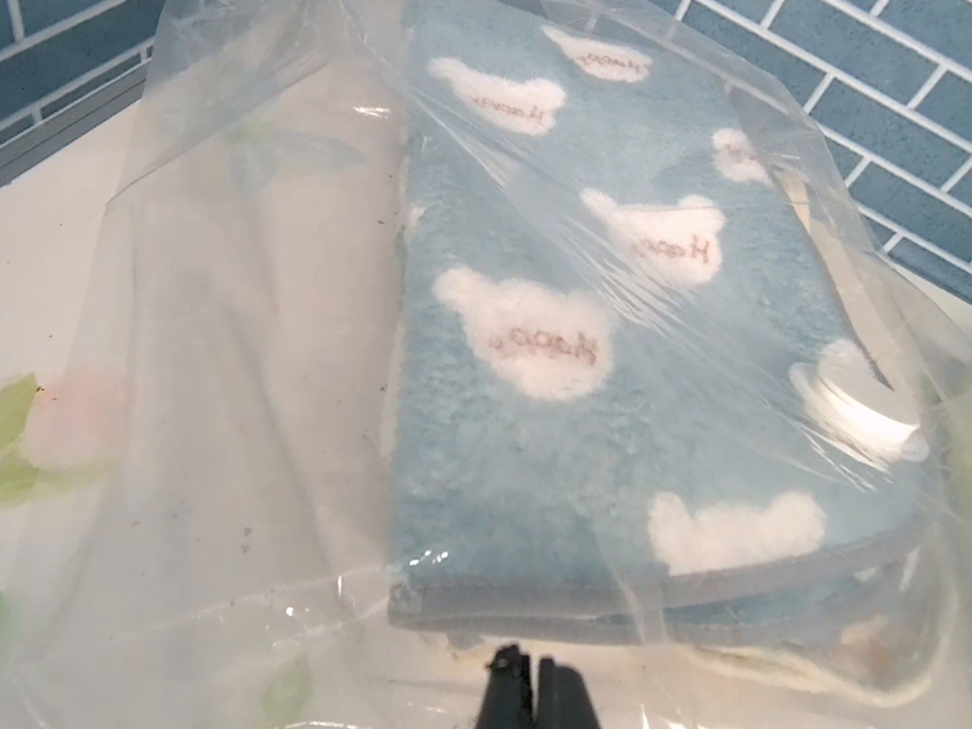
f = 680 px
Measured along the approach axis, the fingertips are short of the blanket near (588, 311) by 7.0 inches.
